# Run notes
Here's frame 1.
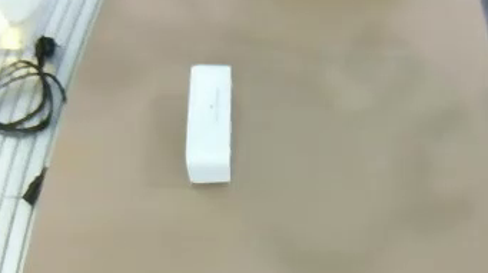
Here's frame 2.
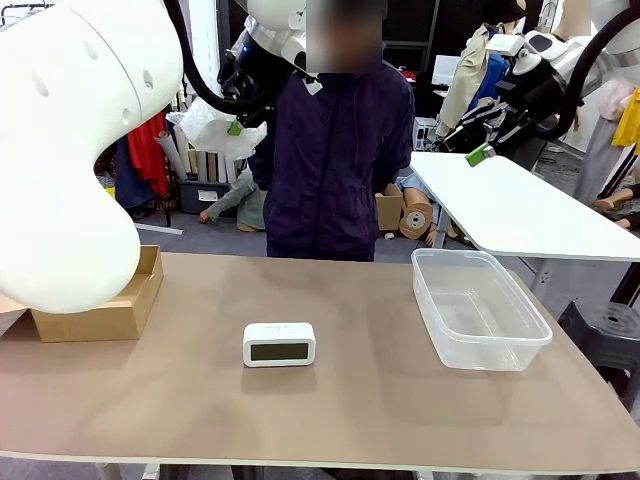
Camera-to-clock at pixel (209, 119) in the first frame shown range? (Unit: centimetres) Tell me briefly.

Roughly 57.4 cm.

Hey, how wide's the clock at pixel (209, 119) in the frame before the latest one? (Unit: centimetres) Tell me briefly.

About 4.9 cm across.

